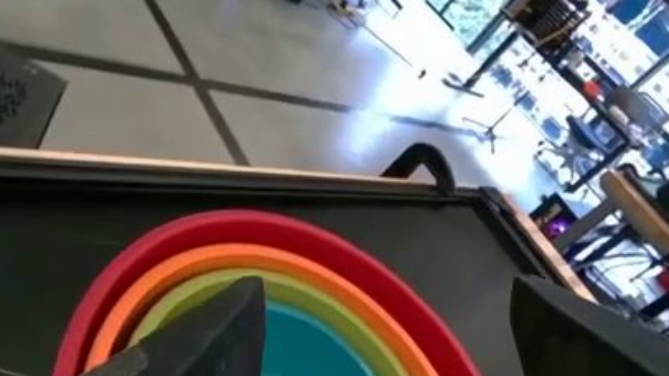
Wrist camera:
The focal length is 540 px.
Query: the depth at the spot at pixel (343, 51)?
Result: 3.82 meters.
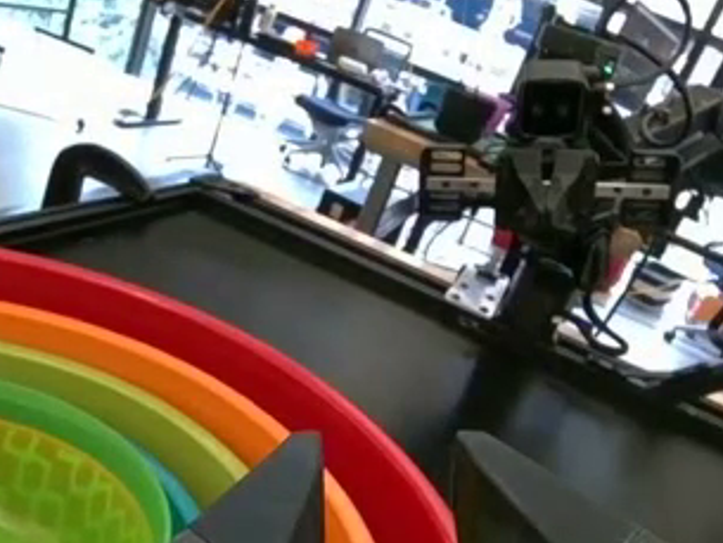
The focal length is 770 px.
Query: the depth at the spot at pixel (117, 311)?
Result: 0.28 meters.
